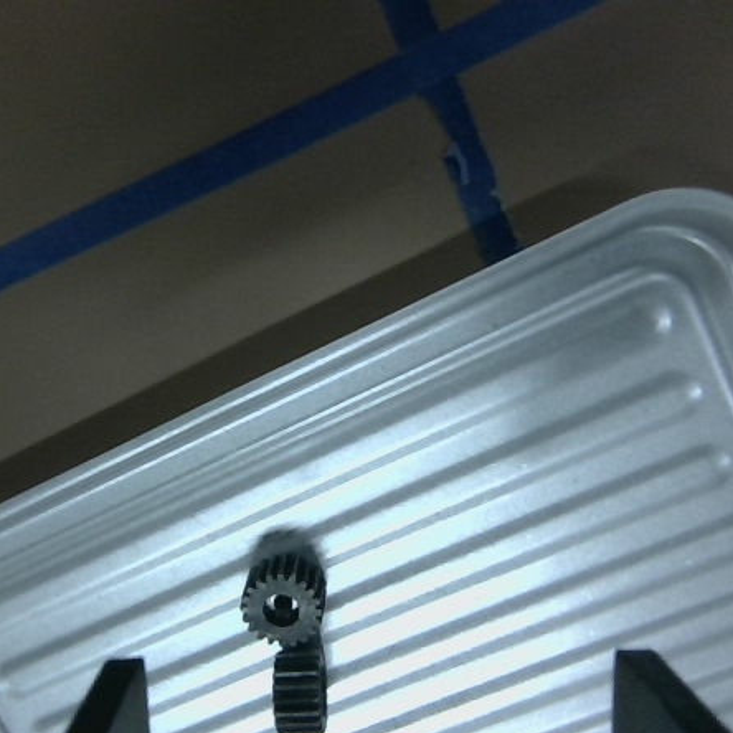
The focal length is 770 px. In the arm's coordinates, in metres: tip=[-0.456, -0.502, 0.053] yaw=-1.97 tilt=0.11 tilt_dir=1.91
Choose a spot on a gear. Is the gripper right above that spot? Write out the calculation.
Gear: at (284, 598)
Spot straight below the gripper: (376, 582)
Error right in the image ≈ -0.024 m
Error up in the image ≈ -0.002 m
Image right, in the arm's axes = (cos(yaw), sin(yaw)) = (cos(-1.97), sin(-1.97)) = (-0.389, -0.921)
Image up, in the arm's axes = (-sin(yaw), cos(yaw)) = (0.921, -0.389)
Move = error right * image right + error up * image up = -0.024 * (-0.389, -0.921) + (-0.002) * (0.921, -0.389) = (0.007, 0.023) m
Target = tip + move = (-0.456, -0.502) + (0.007, 0.023) = (-0.449, -0.479) m
Length of the move = sqrt(0.007^2 + 0.023^2) = 0.024 m
Lined up (within 0.02 m)? 0.024 >= 0.02, so no
